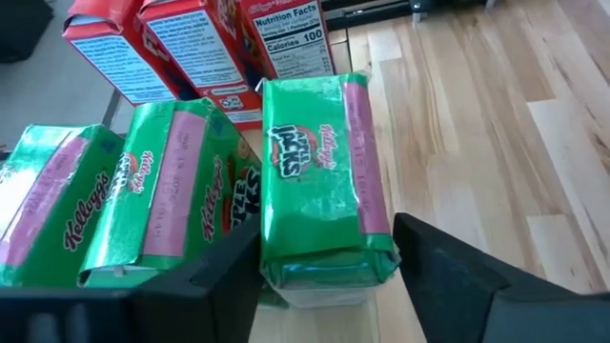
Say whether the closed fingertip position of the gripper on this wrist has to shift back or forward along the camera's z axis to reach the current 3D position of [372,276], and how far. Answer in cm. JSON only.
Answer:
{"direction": "back", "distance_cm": 2.4}

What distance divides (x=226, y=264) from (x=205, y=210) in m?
0.052

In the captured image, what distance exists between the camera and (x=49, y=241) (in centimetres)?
11.9

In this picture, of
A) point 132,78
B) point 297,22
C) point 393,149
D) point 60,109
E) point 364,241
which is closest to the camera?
point 364,241

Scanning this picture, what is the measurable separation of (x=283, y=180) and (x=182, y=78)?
0.162 meters

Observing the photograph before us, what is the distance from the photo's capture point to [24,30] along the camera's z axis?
8.230 ft

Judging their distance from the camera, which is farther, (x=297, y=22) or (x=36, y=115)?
(x=36, y=115)

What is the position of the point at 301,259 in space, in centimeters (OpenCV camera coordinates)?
(-0.1, 2.3, 8.4)

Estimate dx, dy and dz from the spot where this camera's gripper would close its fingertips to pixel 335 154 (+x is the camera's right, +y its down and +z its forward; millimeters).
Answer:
(-1, -25, -14)

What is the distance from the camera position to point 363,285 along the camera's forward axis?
9.0 centimetres

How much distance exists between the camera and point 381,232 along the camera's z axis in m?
0.085

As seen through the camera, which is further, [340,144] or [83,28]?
[83,28]

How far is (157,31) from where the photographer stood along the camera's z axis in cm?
17.7

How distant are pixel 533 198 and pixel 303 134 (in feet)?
1.103

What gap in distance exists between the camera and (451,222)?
0.338 m

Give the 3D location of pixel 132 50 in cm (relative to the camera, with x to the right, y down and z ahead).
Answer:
(-10.2, -7.3, 18.0)

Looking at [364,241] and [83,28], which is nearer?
[364,241]

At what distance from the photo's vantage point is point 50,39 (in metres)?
2.593

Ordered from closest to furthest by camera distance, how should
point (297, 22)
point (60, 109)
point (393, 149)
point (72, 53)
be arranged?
1. point (297, 22)
2. point (393, 149)
3. point (60, 109)
4. point (72, 53)

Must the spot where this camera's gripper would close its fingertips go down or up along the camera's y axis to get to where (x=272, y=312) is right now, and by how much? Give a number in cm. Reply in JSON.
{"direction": "down", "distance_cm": 6.9}

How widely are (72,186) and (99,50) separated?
10.1 centimetres

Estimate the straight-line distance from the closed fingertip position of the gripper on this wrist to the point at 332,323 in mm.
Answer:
105

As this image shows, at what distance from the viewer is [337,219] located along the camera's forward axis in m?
0.086

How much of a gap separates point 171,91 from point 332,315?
18.3cm

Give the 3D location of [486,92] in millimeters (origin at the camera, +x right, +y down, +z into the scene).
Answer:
(234, -106, 399)

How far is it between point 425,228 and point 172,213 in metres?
0.081

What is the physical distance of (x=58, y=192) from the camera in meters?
0.121
